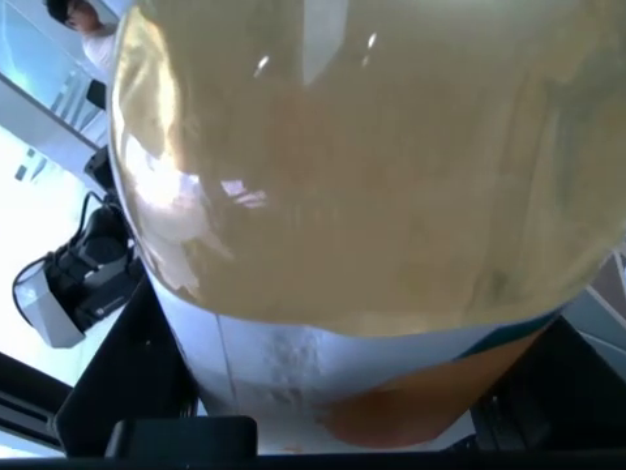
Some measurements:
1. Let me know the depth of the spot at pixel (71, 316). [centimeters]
55.4 cm
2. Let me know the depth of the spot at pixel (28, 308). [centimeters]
53.5 cm
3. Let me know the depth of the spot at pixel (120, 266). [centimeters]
54.3 cm
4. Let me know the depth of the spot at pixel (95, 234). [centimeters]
50.9 cm
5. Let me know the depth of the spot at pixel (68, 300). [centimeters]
54.7 cm
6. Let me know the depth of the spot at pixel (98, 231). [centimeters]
50.9 cm
